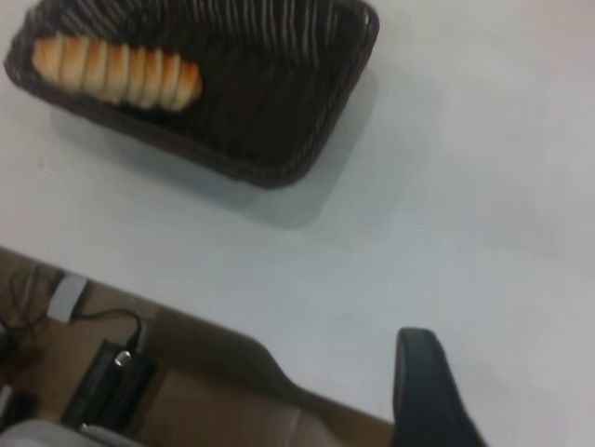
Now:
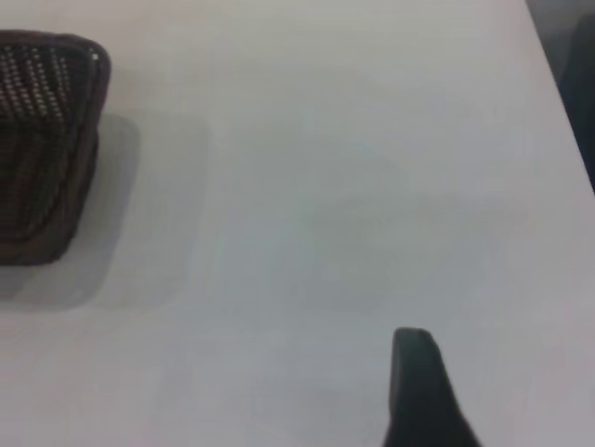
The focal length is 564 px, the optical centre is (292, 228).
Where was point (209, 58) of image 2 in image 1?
[463, 21]
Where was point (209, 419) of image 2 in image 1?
[379, 359]
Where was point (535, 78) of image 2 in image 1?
out of view
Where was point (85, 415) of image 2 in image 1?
[285, 322]
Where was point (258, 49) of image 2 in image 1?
[515, 21]
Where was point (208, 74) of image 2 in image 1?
[457, 39]
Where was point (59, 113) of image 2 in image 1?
[317, 56]
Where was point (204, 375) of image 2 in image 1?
[384, 322]
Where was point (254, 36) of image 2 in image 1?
[514, 5]
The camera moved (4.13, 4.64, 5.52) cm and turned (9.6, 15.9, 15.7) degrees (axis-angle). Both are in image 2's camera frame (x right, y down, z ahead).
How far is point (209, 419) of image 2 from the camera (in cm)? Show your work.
Match in image 1: (379, 359)
Lens distortion: small
Corrected for the turn = (379, 359) rotated by (-9.6, -15.9, -15.7) degrees = (270, 452)
Shift in x = 270 - 209 = 61 px
Pixels from centre = 270 - 292 = -22 px
Depth = (focal length * move right - pixels from centre * move ahead) / shift = (564 * 4.13 - (-22) * 5.52) / 61 = (2329.32 - (-121.44)) / 61 = 2450.76 / 61 = 40.2 cm
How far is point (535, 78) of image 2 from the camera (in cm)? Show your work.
Match in image 1: out of view, so can't triangulate
Depth ≈ 59.1 cm
